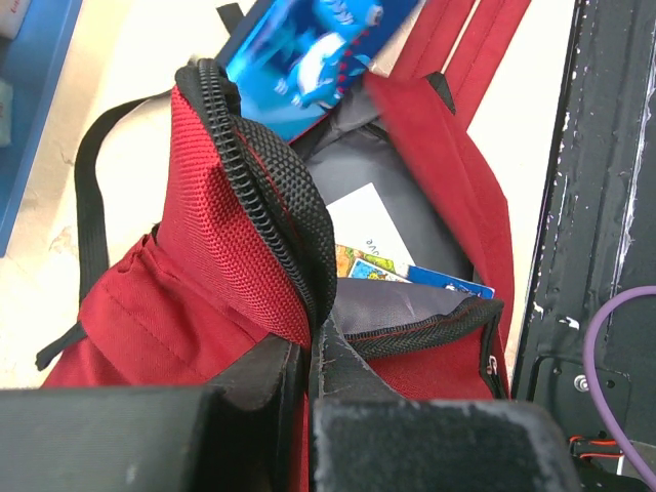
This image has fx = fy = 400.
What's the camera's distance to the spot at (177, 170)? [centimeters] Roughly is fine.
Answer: The spot at (177, 170) lies at roughly 9 centimeters from the camera.
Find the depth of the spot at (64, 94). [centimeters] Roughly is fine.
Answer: The camera is separated from the spot at (64, 94) by 43 centimeters.
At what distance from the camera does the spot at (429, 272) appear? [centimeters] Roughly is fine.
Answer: The distance from the camera to the spot at (429, 272) is 23 centimeters.
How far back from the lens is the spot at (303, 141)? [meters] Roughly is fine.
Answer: The spot at (303, 141) has a depth from the camera of 0.36 meters.
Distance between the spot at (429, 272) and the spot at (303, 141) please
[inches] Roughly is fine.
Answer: A straight line from the spot at (429, 272) to the spot at (303, 141) would be 8 inches long.
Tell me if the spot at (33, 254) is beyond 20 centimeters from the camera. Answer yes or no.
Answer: Yes
